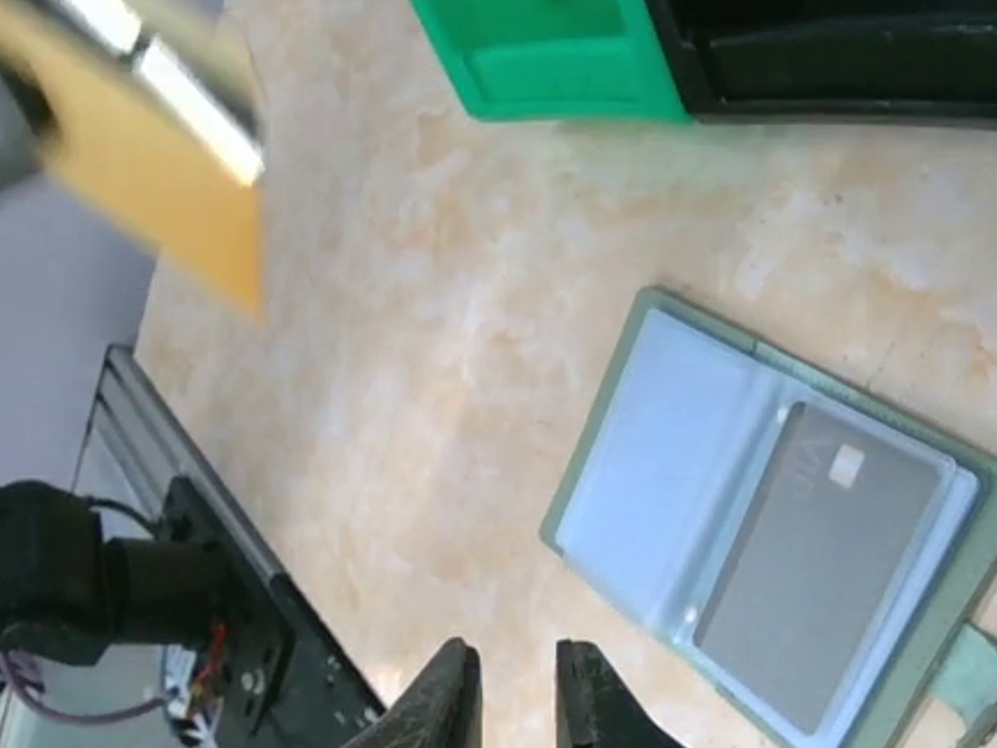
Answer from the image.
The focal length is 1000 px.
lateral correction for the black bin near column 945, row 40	right
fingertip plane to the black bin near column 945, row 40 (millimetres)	156
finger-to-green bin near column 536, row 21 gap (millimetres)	276
